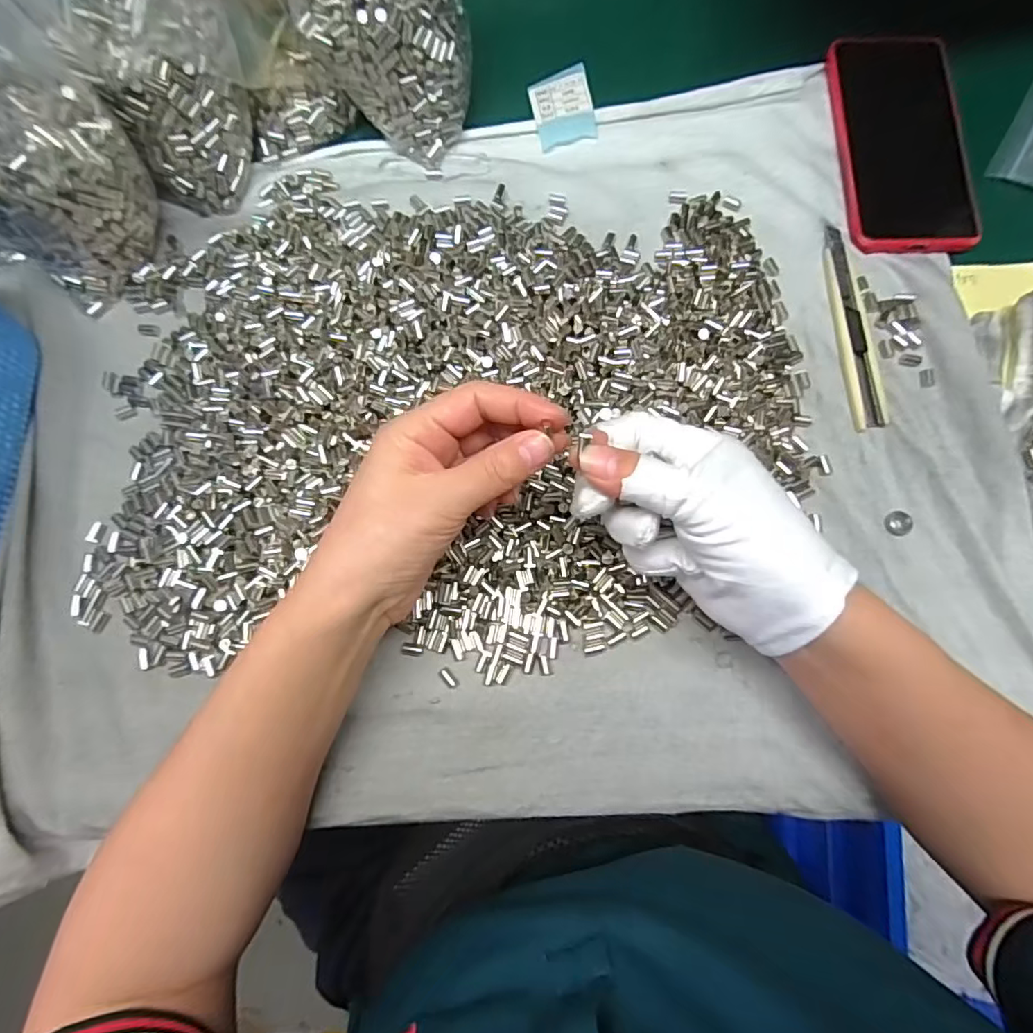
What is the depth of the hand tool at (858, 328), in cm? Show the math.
Edges: (831, 226), (873, 428)
Actual size parallel to the image plane ≈ 12.8 cm
Size in pixels = sqrt((873 - 831)^2 + (428 - 226)^2) = 206 px
Focal length ≈ 550 px
Distance from the camera = focal length * actual size / size in pixels = 550 * 12.8 / 206 = 34.2 cm
